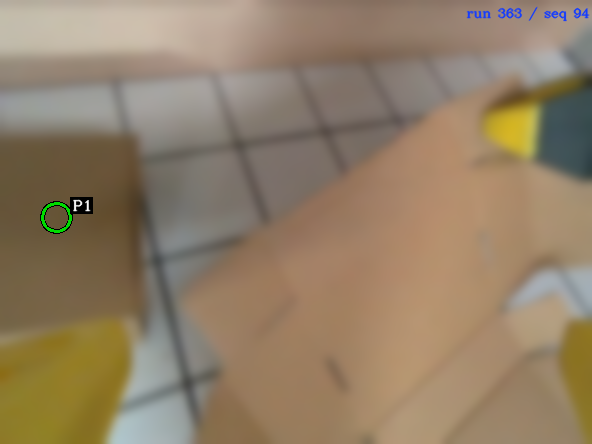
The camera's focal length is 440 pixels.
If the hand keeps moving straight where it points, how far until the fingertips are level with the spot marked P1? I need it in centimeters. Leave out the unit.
19.2
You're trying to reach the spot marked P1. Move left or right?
left
